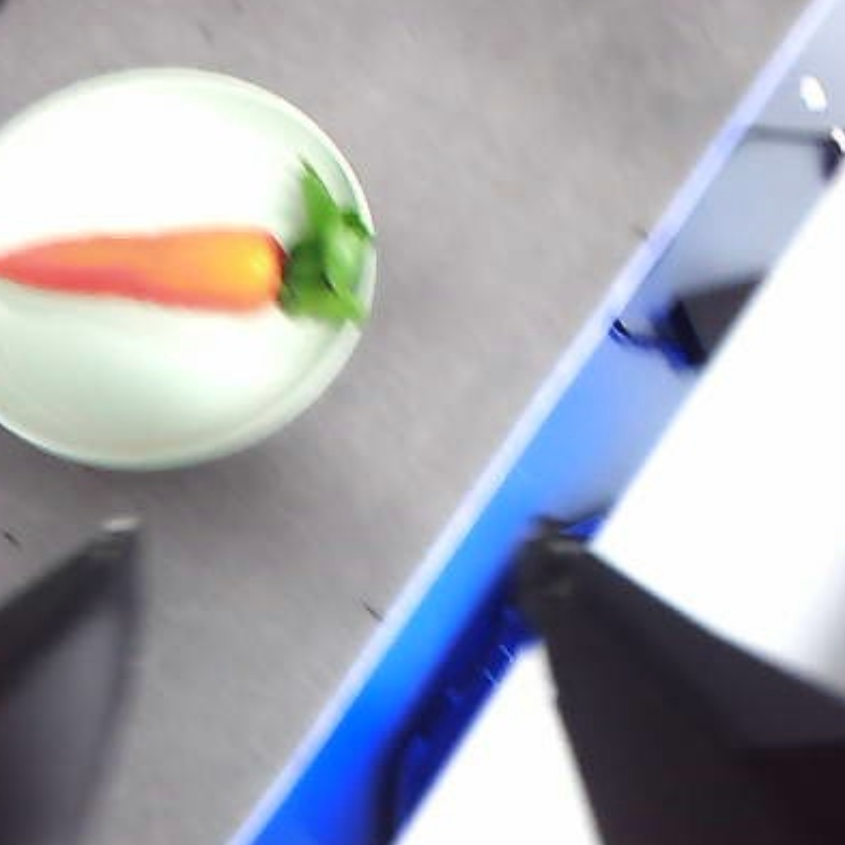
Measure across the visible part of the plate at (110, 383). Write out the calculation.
Real size ~ 19.8 cm
Edge pixels: (124, 466), (168, 69)
Size in pixels = sqrt((168 - 124)**2 + (466 - 69)**2) = 399 px
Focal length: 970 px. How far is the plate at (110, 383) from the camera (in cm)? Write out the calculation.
Distance = focal length * real size / size in pixels = 970 * 19.8 / 399 = 48.1 cm
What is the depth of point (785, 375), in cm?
43.1
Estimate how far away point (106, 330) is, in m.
0.458
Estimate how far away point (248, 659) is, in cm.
40.2
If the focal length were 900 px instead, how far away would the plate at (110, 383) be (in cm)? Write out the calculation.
Distance = focal length * real size / size in pixels = 900 * 19.8 / 399 = 44.7 cm
